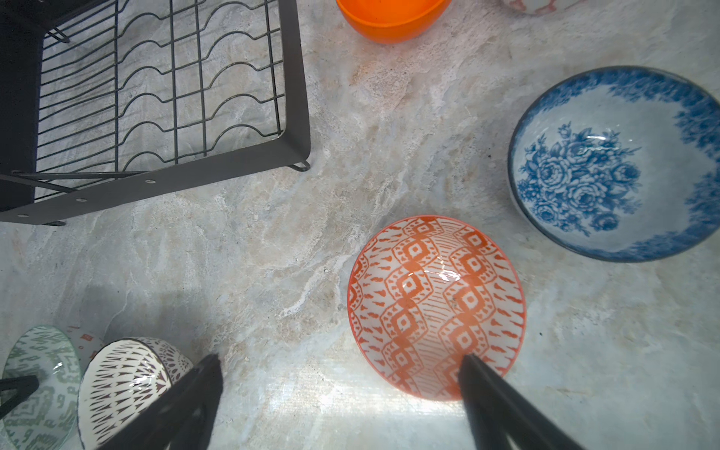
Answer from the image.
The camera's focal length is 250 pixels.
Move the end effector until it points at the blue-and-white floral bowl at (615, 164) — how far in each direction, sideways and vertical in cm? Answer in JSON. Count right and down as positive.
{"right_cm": 21.2, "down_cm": -4.1}

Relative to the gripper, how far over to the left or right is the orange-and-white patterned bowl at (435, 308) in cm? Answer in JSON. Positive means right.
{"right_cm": 8.4}

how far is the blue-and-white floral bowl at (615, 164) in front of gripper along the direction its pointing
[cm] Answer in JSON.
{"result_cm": 12.7}

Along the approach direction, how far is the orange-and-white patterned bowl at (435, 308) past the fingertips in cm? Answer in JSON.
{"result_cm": 10.0}

